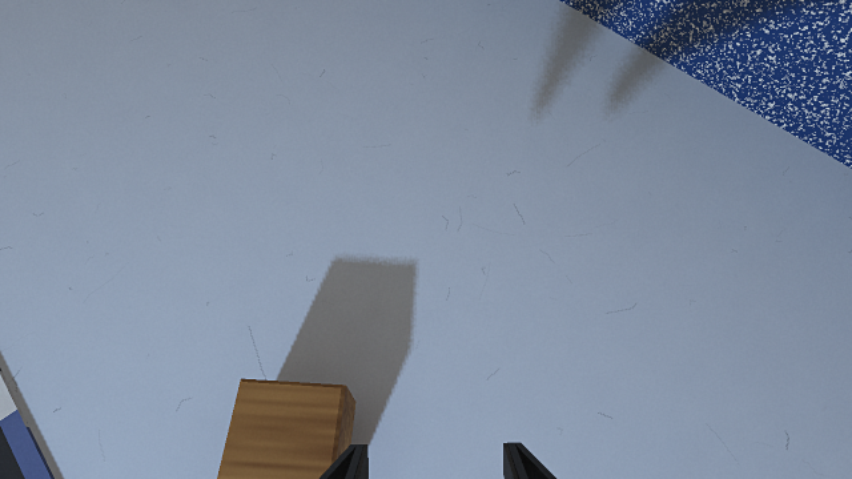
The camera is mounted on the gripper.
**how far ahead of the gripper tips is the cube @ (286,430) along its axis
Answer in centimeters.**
Approx. 5.8 centimeters.

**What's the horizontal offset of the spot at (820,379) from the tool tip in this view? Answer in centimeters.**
18.2 centimeters right.

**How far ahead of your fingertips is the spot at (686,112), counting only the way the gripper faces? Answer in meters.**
Approx. 0.204 meters.

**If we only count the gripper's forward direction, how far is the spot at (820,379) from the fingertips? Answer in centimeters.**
Approx. 11.4 centimeters.

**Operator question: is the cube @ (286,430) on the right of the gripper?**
No.

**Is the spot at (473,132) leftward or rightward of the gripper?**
Right.

